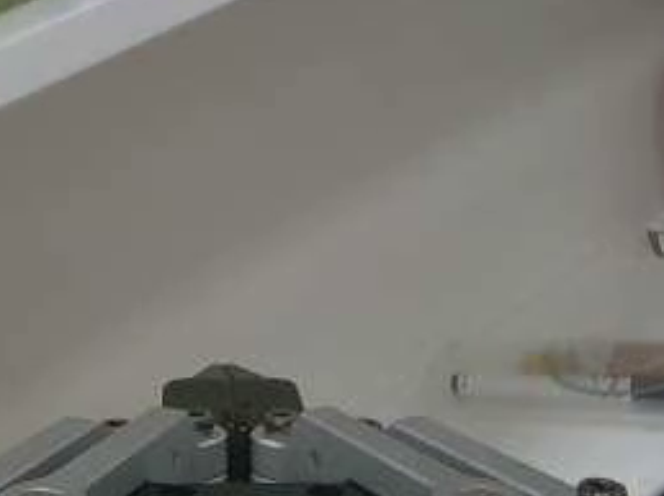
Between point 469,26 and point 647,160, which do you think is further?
point 647,160

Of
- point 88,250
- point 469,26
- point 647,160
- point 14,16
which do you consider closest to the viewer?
point 14,16

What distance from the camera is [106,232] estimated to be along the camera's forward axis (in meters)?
0.574

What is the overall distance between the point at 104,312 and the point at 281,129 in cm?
15.7

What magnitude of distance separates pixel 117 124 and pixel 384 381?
0.265m

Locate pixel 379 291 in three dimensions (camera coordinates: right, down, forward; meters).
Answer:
(0.030, 0.028, 0.692)

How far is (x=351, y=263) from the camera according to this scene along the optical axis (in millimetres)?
675

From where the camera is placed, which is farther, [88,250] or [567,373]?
[567,373]

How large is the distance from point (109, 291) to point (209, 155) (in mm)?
101

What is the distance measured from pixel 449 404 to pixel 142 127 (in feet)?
0.886

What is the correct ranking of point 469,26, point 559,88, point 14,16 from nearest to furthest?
point 14,16, point 469,26, point 559,88

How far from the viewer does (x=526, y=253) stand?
2.492 feet

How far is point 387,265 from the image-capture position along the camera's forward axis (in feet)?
2.269

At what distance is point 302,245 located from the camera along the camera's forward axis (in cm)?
65.2

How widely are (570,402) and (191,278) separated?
0.236 m

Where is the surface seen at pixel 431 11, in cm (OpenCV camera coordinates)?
(6.4, -15.8, 67.7)

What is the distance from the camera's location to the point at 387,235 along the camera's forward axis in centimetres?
68.7

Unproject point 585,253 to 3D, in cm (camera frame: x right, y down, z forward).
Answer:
(18.6, 0.2, 79.4)

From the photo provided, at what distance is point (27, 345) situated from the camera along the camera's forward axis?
22.01 inches

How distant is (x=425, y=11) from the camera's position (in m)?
0.675

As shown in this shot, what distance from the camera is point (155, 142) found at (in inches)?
22.91

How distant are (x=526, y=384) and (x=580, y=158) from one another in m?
0.202

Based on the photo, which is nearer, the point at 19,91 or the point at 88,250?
the point at 19,91
